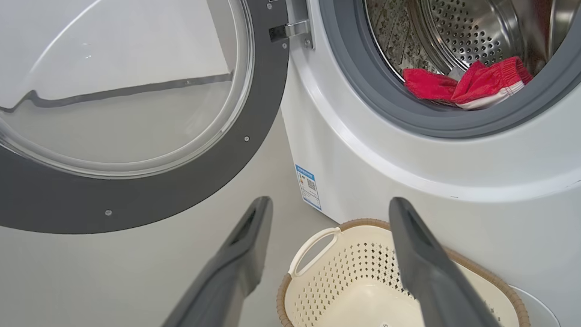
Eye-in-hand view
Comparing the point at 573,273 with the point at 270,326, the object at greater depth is the point at 270,326.
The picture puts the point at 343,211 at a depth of 617mm.
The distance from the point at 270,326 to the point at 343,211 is 264mm.
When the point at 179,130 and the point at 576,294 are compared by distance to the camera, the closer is the point at 576,294.
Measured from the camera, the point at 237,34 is 424mm away.
